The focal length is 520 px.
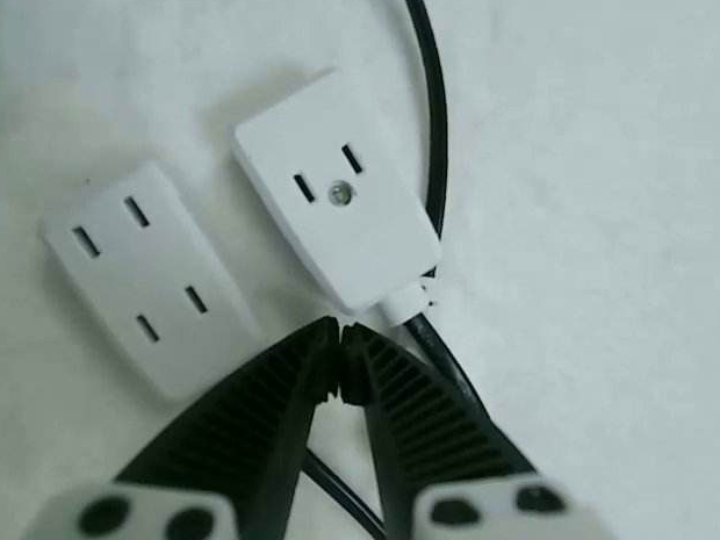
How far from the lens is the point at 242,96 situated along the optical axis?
0.141 m

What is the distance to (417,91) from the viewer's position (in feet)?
0.474

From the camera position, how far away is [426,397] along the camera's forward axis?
10.2cm

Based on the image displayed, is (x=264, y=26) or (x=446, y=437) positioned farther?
(x=264, y=26)

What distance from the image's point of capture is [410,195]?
0.134 m

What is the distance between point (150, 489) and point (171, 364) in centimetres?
6.1

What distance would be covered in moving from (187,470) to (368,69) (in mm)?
109

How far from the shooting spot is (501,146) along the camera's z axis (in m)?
0.146

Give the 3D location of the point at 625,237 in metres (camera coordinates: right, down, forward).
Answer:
(0.077, -0.009, 0.150)

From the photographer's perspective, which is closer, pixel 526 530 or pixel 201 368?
pixel 526 530

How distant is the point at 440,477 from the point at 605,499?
0.100 meters

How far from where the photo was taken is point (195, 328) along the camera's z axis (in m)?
0.135

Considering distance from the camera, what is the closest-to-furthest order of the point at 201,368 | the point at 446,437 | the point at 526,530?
the point at 526,530 → the point at 446,437 → the point at 201,368

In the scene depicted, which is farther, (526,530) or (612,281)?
(612,281)

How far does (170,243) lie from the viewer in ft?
0.438

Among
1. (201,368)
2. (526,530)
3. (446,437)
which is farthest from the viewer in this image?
(201,368)

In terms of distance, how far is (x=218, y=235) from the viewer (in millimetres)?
142

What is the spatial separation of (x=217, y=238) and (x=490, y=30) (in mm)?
94

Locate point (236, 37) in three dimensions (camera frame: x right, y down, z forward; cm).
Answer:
(-3.3, -6.2, 14.0)

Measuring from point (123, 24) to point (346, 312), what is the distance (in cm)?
9.5

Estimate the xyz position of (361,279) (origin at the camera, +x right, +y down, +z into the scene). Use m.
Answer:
(0.000, 0.002, 0.134)

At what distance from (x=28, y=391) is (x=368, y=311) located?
0.301ft

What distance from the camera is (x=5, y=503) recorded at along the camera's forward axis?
0.139m
